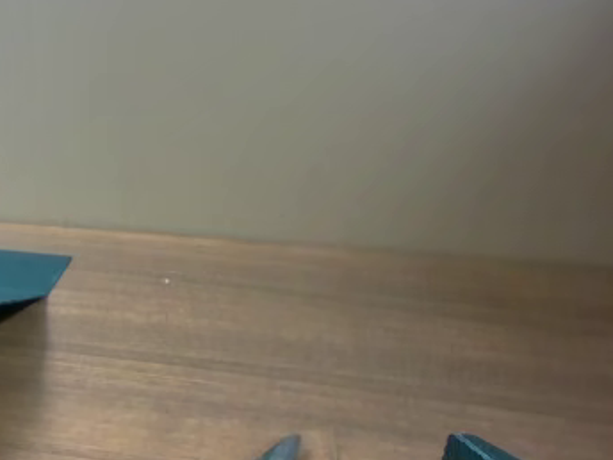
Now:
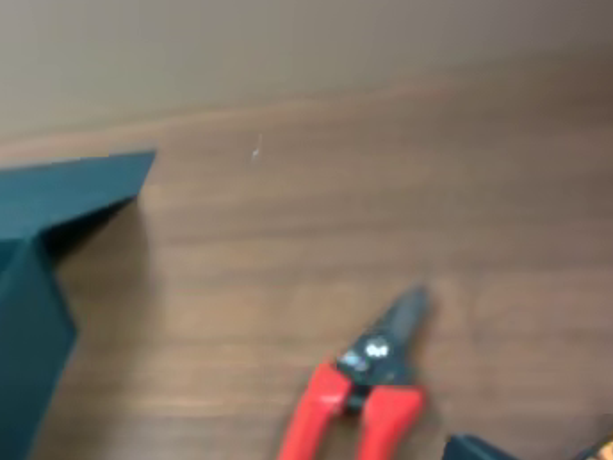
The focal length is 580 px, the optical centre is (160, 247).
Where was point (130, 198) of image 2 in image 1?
[39, 298]
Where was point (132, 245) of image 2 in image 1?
[30, 344]
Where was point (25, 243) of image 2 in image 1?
out of view
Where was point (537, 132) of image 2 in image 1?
[409, 315]
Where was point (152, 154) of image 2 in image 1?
[67, 260]
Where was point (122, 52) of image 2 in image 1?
[61, 159]
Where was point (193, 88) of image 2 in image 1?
[120, 207]
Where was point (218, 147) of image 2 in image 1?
[132, 267]
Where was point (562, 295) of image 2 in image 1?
out of view
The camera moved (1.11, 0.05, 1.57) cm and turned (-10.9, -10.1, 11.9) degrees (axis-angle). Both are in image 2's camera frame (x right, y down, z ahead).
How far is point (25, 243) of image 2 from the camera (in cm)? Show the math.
Match in image 1: out of view, so can't triangulate
Depth ≈ 33.3 cm
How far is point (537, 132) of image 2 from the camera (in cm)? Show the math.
Match in image 1: (409, 315)
Lens distortion: small
Without the rotation = (409, 315) rotated by (10.9, 10.1, -11.9) degrees = (540, 136)
Shift in y = 136 − 132 = 4 px, too small to triangulate
Depth ≈ 43.7 cm
